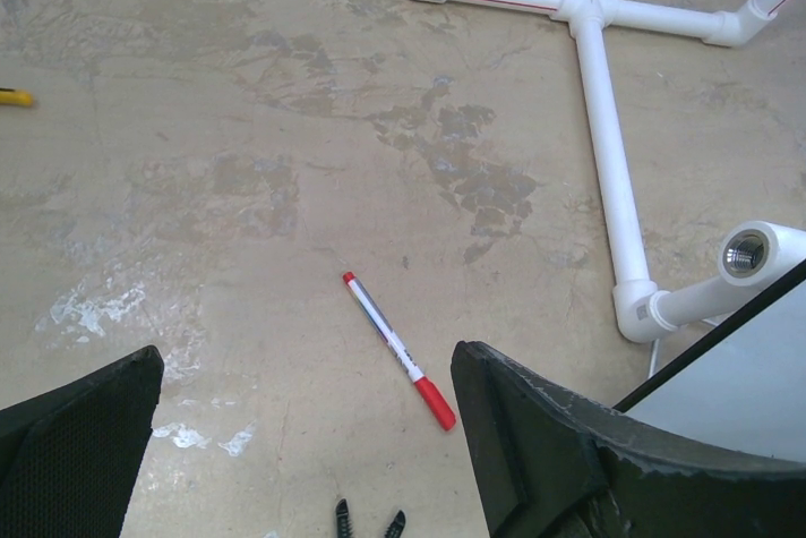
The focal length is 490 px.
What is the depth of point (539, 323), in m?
0.407
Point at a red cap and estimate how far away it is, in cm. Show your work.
Location: (428, 391)
Opposite edges: (421, 379), (452, 427)
Size in pixels = √((452 - 421)² + (427 - 379)²) = 57 px
Actual size ≈ 4.2 cm
Depth = focal length × actual size / size in pixels = 490 × 4.2 / 57 = 36.1 cm
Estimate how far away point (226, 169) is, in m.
0.422
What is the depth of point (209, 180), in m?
0.416
